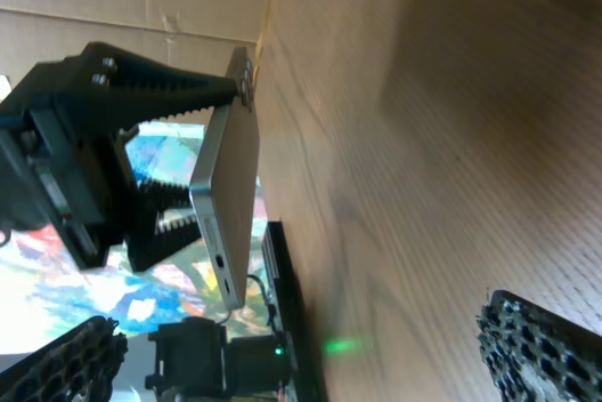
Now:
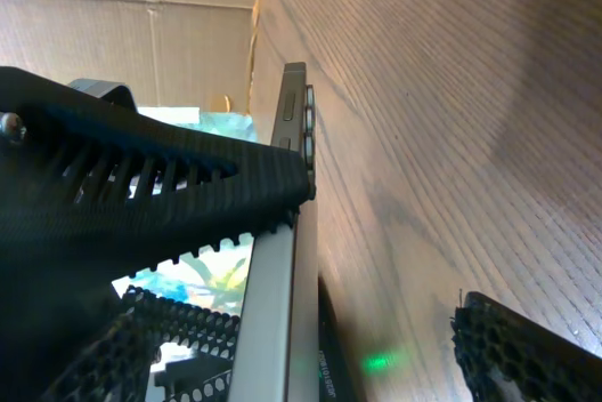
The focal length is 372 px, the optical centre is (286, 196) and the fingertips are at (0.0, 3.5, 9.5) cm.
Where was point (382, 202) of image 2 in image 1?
[339, 203]
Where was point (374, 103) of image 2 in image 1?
[338, 128]
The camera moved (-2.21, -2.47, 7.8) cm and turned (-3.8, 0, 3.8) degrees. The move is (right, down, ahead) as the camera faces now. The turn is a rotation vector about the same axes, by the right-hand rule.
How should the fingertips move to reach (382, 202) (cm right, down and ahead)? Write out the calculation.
Match in image 1: (339, 203)
Lens distortion: small
Without the rotation = (339, 203) rotated by (3.8, 0, -3.8) degrees = (339, 175)
Parallax in x = 339 - 382 = -43 px
Pixels from centre = 339 - 286 = 53 px
Depth = (focal length * move right - pixels from centre * move ahead) / parallax = (372 * (-2.21) - 53 * 7.8) / (-43) = (-822.12 - 413.4) / (-43) = -1235.52 / (-43) = 28.7 cm
Right of the camera = (x - centre x) * depth / focal length = (382 - 286) * 28.7 / 372 = 7.4 cm
Down from the camera = (y - centre y) * depth / focal length = (202 - 196) * 28.7 / 372 = 0.5 cm
Offset = (right, down, depth) - fingertips = (7.4, 0.5, 28.7) - (0.0, 3.5, 9.5) = (7.4, -3.0, 19.2) cm
Would closing now pinch that exact spot? no
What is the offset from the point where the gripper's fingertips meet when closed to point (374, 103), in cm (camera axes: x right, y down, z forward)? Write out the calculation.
Match in image 1: (338, 128)
Lens distortion: small
Without the rotation = (338, 128) rotated by (3.8, 0, -3.8) degrees = (333, 99)
Parallax in x = 333 - 374 = -41 px
Pixels from centre = 333 - 286 = 47 px
Depth = (focal length * move right - pixels from centre * move ahead) / parallax = (372 * (-2.21) - 47 * 7.8) / (-41) = (-822.12 - 366.6) / (-41) = -1188.72 / (-41) = 29.0 cm
Right of the camera = (x - centre x) * depth / focal length = (374 - 286) * 29.0 / 372 = 6.9 cm
Down from the camera = (y - centre y) * depth / focal length = (103 - 196) * 29.0 / 372 = -7.2 cm
Offset = (right, down, depth) - fingertips = (6.9, -7.2, 29.0) - (0.0, 3.5, 9.5) = (6.9, -10.7, 19.5) cm
Would closing now pinch that exact spot? no
